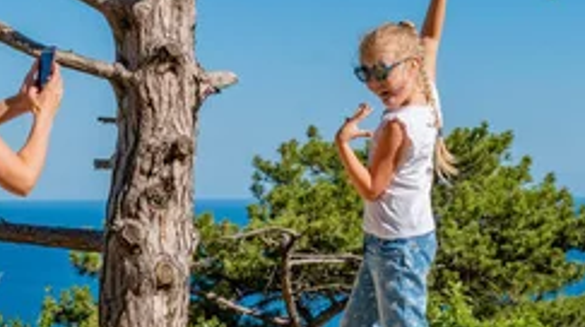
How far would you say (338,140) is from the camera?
5.03 m

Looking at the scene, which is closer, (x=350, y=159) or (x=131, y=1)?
(x=350, y=159)

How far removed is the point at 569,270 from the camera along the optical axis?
22.1 meters

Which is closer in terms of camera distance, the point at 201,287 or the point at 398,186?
the point at 398,186

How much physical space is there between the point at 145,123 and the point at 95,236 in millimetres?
1131

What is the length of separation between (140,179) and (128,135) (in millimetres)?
271

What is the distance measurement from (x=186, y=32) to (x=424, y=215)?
2.86 meters

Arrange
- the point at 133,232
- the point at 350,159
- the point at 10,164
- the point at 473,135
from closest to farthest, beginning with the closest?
the point at 10,164 < the point at 350,159 < the point at 133,232 < the point at 473,135

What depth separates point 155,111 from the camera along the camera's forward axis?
7.44 m

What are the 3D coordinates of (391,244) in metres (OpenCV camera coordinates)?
(0.39, 0.32, 5.13)

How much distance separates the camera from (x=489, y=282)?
20453mm

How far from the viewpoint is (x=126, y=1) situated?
7.50 meters

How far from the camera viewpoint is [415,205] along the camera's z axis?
5.10m

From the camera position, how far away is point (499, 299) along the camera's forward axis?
20725 mm

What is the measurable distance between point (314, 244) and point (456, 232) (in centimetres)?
235

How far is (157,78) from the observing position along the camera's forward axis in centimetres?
744

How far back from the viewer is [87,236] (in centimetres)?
814

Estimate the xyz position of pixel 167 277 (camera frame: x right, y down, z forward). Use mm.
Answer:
(-716, 654, 7455)

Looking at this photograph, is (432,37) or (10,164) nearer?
(10,164)

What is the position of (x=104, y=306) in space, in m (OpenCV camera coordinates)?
(-1.09, 0.83, 7.59)

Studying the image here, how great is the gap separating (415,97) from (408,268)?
0.67 metres

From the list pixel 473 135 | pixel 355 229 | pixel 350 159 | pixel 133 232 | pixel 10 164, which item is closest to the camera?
pixel 10 164

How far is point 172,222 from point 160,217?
0.08m
